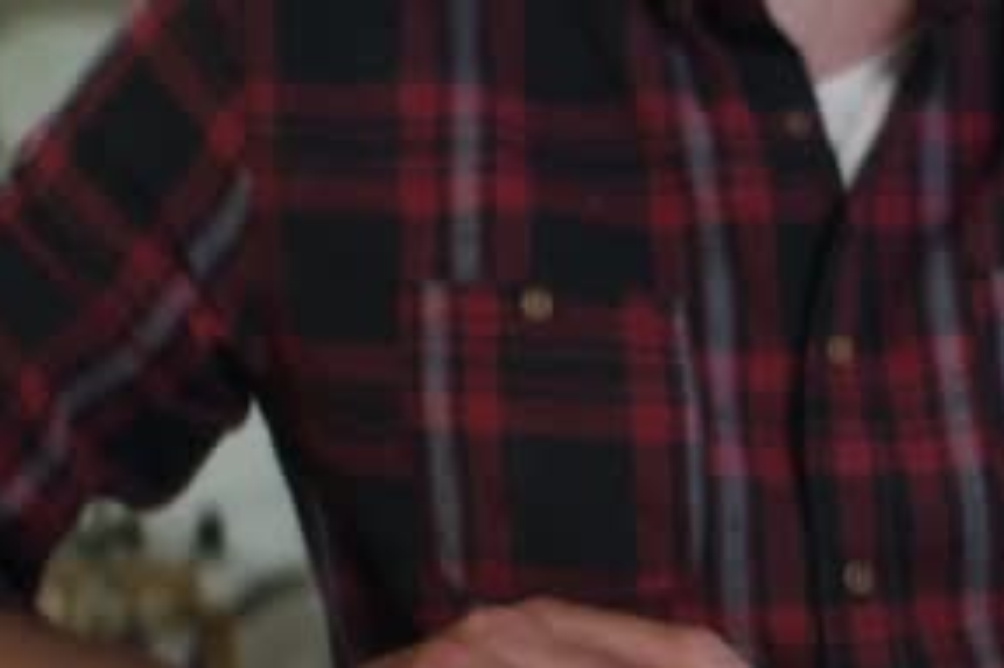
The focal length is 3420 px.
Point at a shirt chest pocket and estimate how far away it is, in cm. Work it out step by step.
Position in the image: (554, 442)
Opposite edges: (491, 285), (620, 606)
Size in the image = sqrt((620 - 491)^2 + (606 - 285)^2) = 346 px
Actual size: about 9.5 cm
Depth = focal length * actual size / size in the image = 3420 * 9.5 / 346 = 93.9 cm
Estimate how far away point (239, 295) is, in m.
0.948
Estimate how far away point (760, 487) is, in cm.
93.5
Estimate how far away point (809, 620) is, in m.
0.940
